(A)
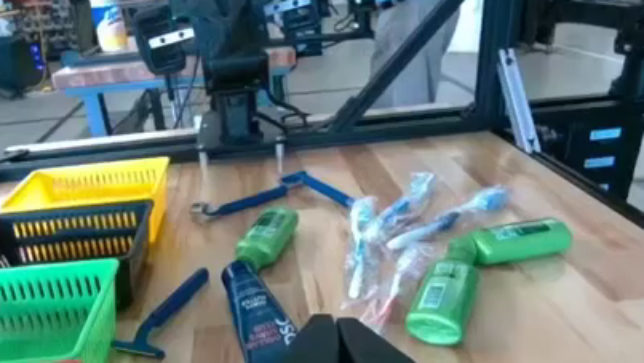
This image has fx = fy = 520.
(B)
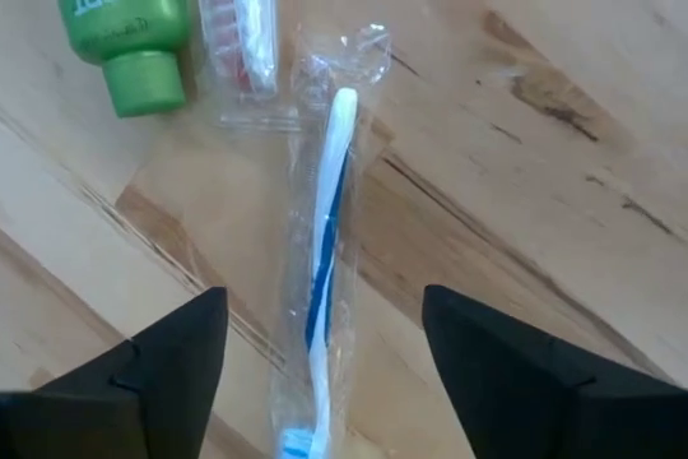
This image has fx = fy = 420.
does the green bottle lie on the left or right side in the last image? Left.
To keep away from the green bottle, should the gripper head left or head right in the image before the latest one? Left.
